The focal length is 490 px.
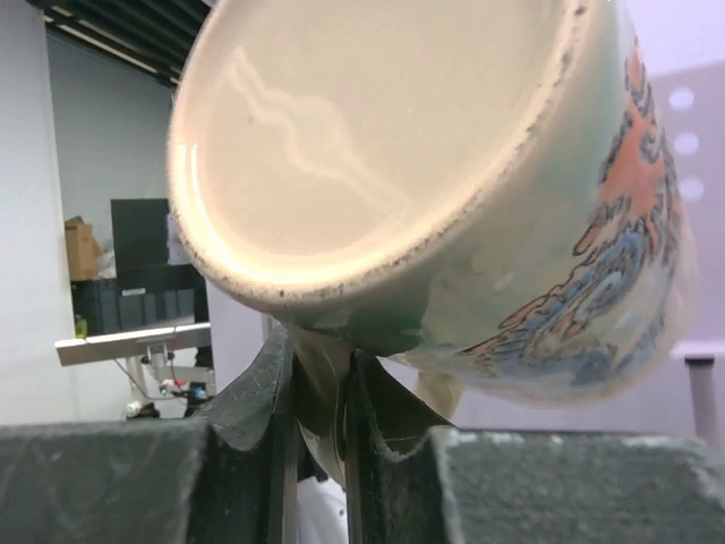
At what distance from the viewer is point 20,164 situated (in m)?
2.962

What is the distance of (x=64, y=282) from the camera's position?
10.419 ft

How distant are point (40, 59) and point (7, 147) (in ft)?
2.253

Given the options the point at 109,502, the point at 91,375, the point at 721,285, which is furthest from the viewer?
the point at 91,375

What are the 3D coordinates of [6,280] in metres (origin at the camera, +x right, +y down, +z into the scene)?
(-2.179, 0.051, 2.837)

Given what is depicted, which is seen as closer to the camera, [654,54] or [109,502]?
[109,502]

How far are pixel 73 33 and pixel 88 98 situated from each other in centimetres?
44.3

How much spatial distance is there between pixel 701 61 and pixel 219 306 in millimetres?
855

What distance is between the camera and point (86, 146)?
11.604 ft

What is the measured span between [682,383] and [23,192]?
11.561 ft

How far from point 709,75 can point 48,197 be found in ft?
11.629

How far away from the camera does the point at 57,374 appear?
10.097 ft

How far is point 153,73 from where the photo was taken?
408.1 cm

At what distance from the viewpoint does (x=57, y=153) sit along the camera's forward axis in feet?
10.512

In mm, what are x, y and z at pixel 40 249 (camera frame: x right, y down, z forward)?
(-2099, -145, 3044)

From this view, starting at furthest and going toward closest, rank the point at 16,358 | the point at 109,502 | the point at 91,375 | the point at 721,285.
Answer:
1. the point at 91,375
2. the point at 16,358
3. the point at 721,285
4. the point at 109,502

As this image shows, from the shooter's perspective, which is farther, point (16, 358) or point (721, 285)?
point (16, 358)

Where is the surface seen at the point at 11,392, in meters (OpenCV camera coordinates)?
(-2.135, 0.735, 2.815)

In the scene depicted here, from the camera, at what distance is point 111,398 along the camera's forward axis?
11.318 ft

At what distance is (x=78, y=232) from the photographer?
3.300 m

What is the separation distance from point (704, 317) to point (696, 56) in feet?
1.038

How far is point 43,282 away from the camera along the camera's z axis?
10.000ft

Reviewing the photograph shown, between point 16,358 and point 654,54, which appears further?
point 16,358
